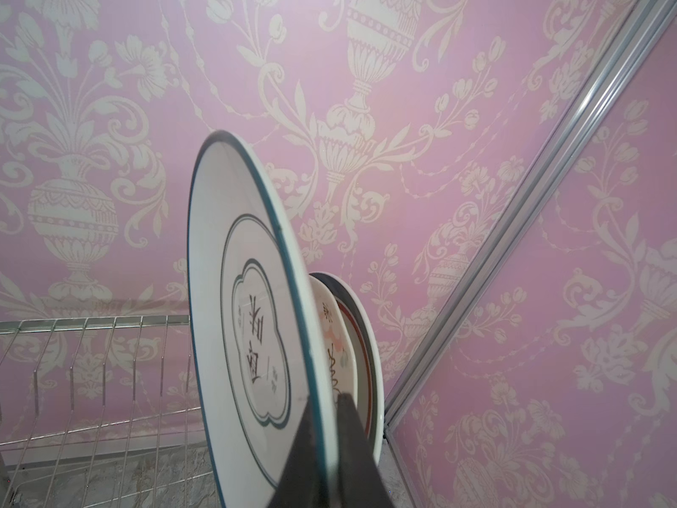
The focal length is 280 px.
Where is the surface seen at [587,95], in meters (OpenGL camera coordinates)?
(0.346, 0.207, -0.407)

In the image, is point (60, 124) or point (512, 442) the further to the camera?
point (512, 442)

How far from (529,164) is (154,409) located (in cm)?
73.0

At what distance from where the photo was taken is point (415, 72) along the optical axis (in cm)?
33.7

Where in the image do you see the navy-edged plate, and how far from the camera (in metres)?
(254, 308), 0.159 metres

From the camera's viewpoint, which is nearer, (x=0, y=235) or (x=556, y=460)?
(x=0, y=235)

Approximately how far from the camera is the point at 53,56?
238 millimetres

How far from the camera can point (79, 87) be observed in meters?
0.253

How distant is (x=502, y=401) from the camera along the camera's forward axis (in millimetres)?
500

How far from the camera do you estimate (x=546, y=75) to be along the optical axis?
0.389m

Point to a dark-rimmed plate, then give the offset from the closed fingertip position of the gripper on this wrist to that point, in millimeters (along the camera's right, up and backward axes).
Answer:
(355, 308), offset (18, 9, -131)

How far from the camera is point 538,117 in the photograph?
0.420m

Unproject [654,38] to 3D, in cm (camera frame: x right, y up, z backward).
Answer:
(39.8, 25.6, -37.0)

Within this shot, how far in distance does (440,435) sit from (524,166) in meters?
0.509

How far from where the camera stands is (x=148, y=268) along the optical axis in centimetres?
36.1

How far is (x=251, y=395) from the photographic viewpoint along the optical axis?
0.558 feet

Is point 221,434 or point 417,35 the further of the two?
point 417,35

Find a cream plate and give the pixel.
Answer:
(332, 347)

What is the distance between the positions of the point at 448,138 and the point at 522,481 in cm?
50.2

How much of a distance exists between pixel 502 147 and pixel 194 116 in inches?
16.47
